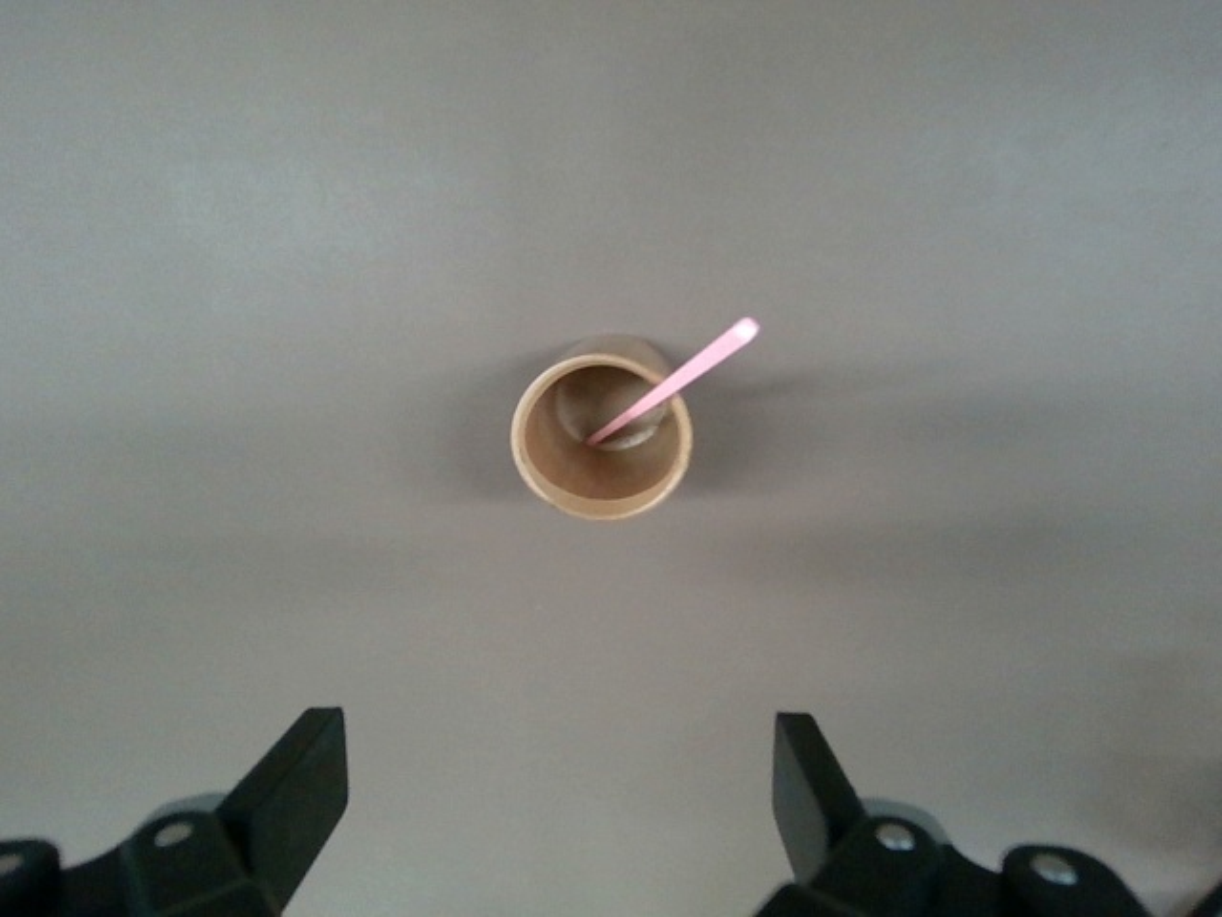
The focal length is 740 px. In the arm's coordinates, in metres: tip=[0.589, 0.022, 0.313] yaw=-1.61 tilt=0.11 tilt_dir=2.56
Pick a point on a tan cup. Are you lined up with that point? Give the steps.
Tan cup: pixel (617, 478)
Going straight down, the gripper lands at: (615, 488)
Error right in the picture ~ -0.001 m
Error up in the picture ~ -0.003 m
Picture right, in the arm's axes = (cos(yaw), sin(yaw)) = (cos(-1.61), sin(-1.61)) = (-0.039, -0.999)
Picture up, in the arm's axes = (-sin(yaw), cos(yaw)) = (0.999, -0.039)
Move = error right * picture right + error up * picture up = -0.001 * (-0.039, -0.999) + (-0.003) * (0.999, -0.039) = (-0.003, 0.001) m
Target = tip + move = (0.589, 0.022) + (-0.003, 0.001) = (0.586, 0.023) m
Length of the move = sqrt((-0.003)**2 + 0.001**2) = 0.003 m
Lined up (within 0.02 m)? 0.003 < 0.02, so yes
